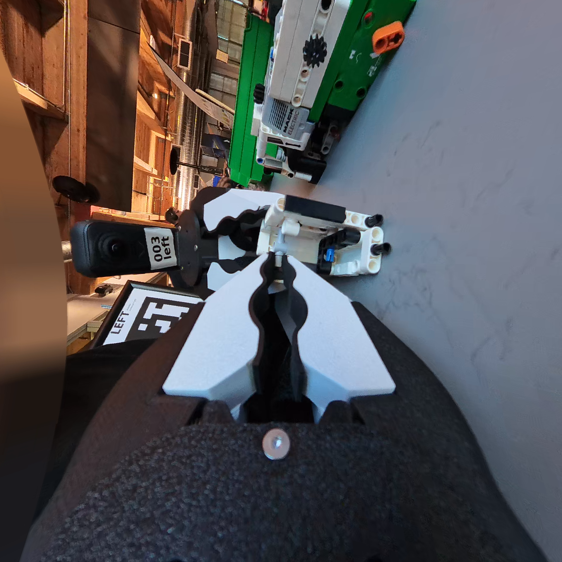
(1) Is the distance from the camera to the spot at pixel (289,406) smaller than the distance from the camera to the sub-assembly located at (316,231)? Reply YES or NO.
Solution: NO
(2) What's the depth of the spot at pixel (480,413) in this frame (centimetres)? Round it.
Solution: The spot at pixel (480,413) sits about 7 centimetres away.
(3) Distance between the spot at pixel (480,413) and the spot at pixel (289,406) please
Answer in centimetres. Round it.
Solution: Around 19 centimetres, point to point.
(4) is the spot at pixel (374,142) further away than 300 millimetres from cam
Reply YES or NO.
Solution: NO
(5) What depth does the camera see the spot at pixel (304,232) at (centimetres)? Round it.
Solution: Maybe 15 centimetres.
